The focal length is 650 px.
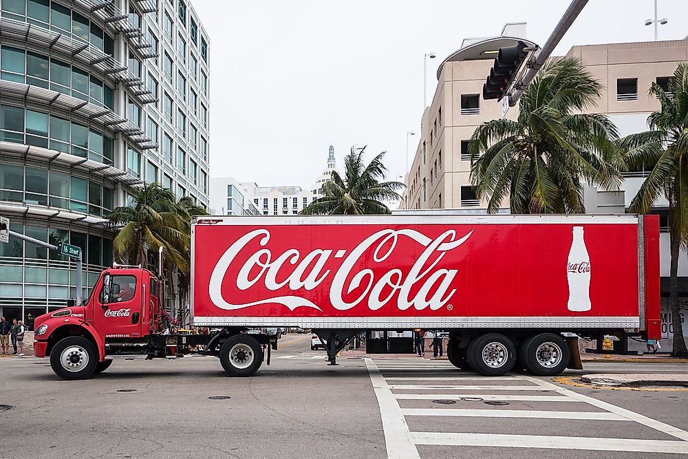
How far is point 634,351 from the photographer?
1119 inches

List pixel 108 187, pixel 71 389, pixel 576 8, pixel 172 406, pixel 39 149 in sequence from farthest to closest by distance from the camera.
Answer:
pixel 108 187, pixel 39 149, pixel 71 389, pixel 172 406, pixel 576 8

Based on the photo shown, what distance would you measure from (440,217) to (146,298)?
758cm

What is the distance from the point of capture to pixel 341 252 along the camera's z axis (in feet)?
52.8

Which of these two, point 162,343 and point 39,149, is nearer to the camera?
point 162,343

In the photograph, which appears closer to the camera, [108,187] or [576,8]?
[576,8]

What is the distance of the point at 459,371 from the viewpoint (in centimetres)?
1783

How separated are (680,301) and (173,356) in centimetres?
2391

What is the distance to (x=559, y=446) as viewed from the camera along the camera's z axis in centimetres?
812

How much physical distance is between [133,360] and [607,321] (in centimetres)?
1573

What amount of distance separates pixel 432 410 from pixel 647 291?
8134 millimetres

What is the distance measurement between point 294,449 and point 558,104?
19.8m

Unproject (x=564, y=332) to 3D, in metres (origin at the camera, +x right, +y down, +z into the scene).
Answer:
(5.52, 2.58, 16.36)

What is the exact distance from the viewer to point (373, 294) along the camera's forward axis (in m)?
16.0

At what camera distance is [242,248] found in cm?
1608

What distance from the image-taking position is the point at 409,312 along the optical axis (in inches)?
632

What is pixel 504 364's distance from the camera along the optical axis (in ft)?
52.3

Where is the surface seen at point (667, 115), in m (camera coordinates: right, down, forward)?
(12.90, -4.55, 26.05)

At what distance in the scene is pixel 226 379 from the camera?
15.8 metres

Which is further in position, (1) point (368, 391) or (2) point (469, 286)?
(2) point (469, 286)

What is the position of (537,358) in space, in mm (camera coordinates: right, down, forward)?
(4763, 3164, 16078)

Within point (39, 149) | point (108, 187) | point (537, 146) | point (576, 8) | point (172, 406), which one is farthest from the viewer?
point (108, 187)

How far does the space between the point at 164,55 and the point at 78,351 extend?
41.1m
